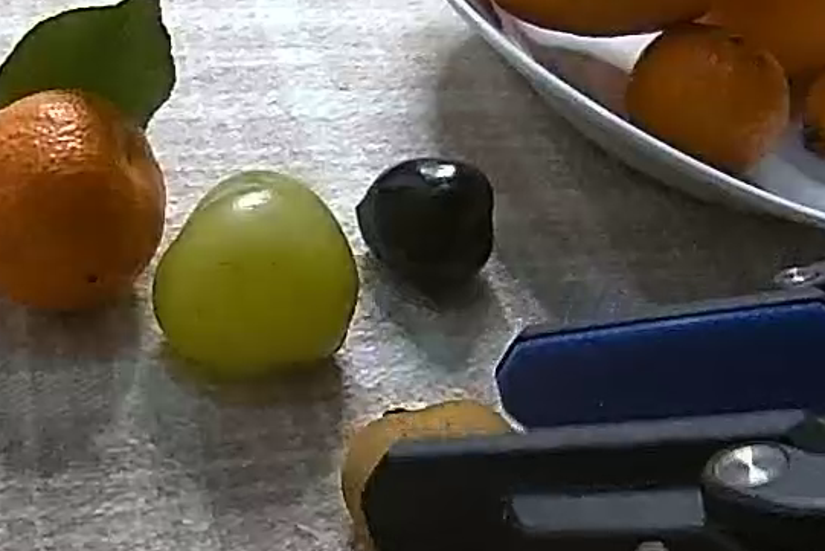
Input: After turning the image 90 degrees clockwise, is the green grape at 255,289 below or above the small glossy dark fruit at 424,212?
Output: above
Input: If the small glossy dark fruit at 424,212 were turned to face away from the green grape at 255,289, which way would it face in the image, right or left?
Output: right
